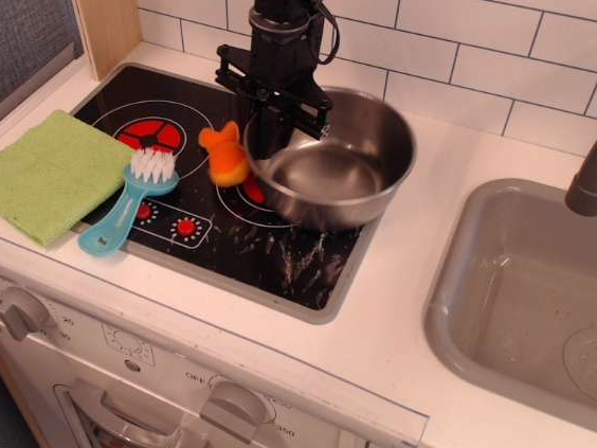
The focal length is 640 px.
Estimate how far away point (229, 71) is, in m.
0.488
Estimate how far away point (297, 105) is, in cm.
46.2
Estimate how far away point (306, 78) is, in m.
0.456
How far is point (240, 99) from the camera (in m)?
0.469
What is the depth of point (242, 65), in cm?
46.1
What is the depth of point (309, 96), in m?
0.439
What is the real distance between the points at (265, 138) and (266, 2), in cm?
9.9
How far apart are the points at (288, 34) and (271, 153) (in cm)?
9.5
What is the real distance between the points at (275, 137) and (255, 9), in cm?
9.1
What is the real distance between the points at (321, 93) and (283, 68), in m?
0.032
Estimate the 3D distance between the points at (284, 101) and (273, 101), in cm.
1.3
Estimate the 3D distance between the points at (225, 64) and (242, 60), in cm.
2.2
